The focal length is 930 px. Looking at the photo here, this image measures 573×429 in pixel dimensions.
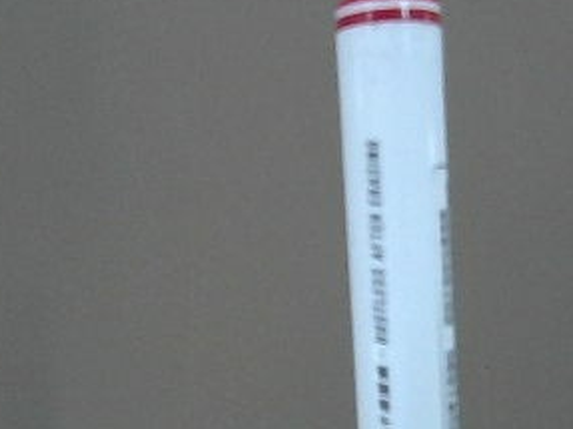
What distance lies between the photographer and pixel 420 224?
117mm

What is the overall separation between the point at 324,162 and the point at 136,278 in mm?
75

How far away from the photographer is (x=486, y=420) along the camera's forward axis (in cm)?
30.8

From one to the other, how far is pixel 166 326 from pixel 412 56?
218 mm

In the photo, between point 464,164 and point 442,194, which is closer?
point 442,194

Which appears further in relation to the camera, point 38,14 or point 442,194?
point 38,14

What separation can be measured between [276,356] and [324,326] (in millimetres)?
19

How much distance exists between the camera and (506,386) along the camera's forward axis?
0.31 meters

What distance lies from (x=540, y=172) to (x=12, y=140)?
17.8 cm

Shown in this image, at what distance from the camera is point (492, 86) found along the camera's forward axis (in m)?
0.31

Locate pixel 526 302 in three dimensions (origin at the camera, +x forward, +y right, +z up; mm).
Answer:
(306, 81, -30)

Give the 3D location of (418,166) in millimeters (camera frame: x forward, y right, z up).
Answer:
(117, 17, 6)

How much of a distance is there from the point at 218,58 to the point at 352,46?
20.3 cm

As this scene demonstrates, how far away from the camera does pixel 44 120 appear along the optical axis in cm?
32.3

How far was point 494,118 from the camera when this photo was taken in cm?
30.7

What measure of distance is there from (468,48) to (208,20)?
87 mm

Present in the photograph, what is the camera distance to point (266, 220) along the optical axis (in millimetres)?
315

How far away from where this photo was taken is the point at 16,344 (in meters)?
0.32

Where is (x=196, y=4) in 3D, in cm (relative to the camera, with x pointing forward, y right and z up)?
(31.7, -3.0, 7.0)

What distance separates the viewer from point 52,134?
1.058 feet
